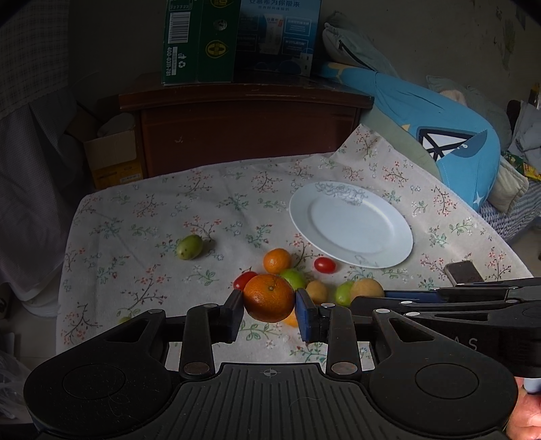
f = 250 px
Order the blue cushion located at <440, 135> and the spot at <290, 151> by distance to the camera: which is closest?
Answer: Going with the blue cushion located at <440, 135>.
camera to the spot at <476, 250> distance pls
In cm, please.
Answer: About 32.1 centimetres from the camera.
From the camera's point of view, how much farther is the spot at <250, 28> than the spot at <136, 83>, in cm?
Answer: By about 9.4 centimetres.
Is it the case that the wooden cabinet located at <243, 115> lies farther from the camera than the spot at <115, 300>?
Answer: Yes
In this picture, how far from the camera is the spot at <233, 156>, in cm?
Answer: About 45.6 centimetres from the camera.
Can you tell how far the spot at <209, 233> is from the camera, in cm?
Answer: Estimated at 33.2 centimetres.
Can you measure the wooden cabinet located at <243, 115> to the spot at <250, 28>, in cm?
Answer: Looks like 31.9 centimetres.
